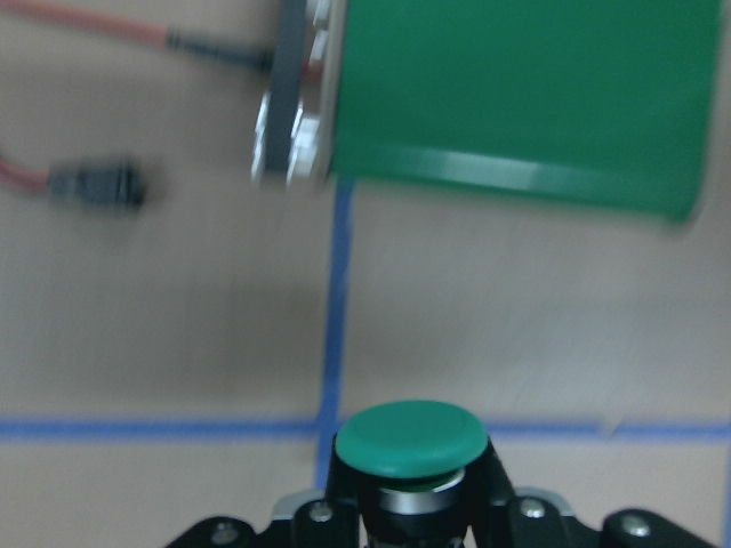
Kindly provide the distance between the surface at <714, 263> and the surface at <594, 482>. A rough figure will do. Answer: 15 centimeters
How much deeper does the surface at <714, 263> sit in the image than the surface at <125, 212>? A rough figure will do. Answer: 5 centimeters
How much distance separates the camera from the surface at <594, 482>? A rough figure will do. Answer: 31 centimeters
